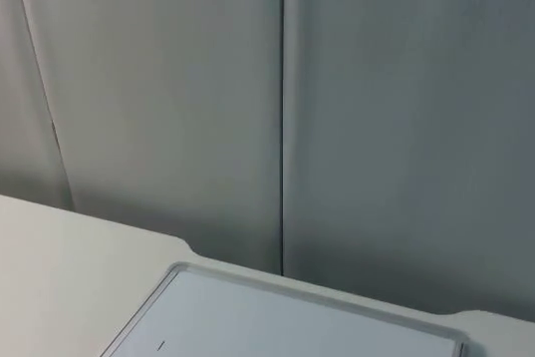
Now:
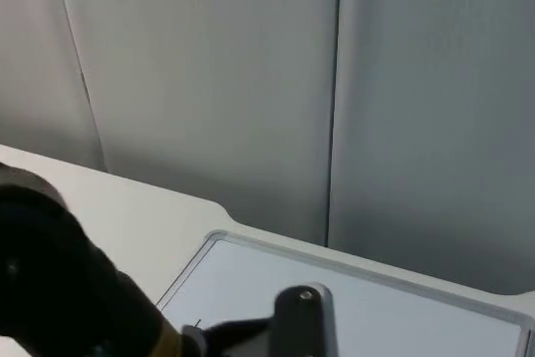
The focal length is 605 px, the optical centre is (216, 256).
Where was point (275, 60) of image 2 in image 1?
[228, 106]
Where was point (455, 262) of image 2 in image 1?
[398, 287]
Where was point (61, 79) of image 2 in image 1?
[31, 125]
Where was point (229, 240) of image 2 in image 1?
[191, 271]
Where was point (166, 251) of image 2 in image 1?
[132, 283]
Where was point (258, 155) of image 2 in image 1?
[216, 192]
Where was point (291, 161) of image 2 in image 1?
[246, 197]
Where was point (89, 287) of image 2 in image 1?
moved
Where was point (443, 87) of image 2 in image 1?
[376, 129]
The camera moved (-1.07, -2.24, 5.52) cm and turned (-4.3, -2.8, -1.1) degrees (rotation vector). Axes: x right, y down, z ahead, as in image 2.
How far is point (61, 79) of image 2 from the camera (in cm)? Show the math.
In image 1: (31, 125)
Lens distortion: small
With the camera's turn undone = (31, 125) rotated by (4.3, 2.8, 1.1) degrees = (63, 75)
Parallax in y = 75 - 79 = -4 px, too small to triangulate
Depth ≈ 93.5 cm
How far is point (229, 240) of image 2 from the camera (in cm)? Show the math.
In image 1: (191, 271)
Lens distortion: small
With the camera's turn undone = (191, 271) rotated by (4.3, 2.8, 1.1) degrees = (221, 225)
Parallax in y = 225 - 240 = -15 px
Pixels from centre = 225 - 256 = -31 px
Depth = (focal length * move down - pixels from centre * move ahead) / parallax = (605 * (-2.24) - (-31) * 5.52) / (-15) = (-1355.2 - (-171.12)) / (-15) = -1184.08 / (-15) = 78.9 cm
